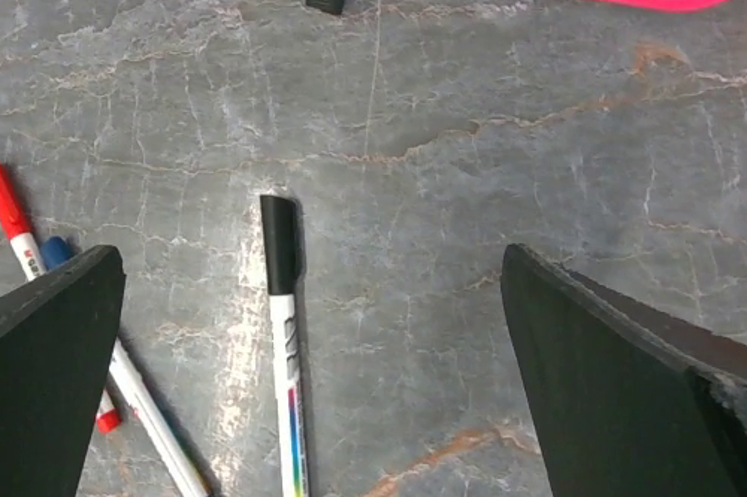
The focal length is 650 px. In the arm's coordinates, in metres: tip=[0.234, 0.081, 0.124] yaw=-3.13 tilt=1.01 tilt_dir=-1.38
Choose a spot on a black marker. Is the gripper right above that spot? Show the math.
Black marker: at (286, 360)
Going straight down, the gripper lands at: (396, 254)
Error right in the image ≈ -0.044 m
Error up in the image ≈ -0.042 m
Image right, in the arm's axes = (cos(yaw), sin(yaw)) = (cos(-3.13), sin(-3.13)) = (-1.000, -0.012)
Image up, in the arm's axes = (-sin(yaw), cos(yaw)) = (0.012, -1.000)
Move = error right × image right + error up × image up = -0.044 × (-1.000, -0.012) + (-0.042) × (0.012, -1.000) = (0.043, 0.043) m
New position = tip + move = (0.234, 0.081) + (0.043, 0.043) = (0.277, 0.124) m
Length of the move = √(0.043² + 0.043²) = 0.061 m
Lined up (within 0.02 m)? 0.061 ≥ 0.02, so no
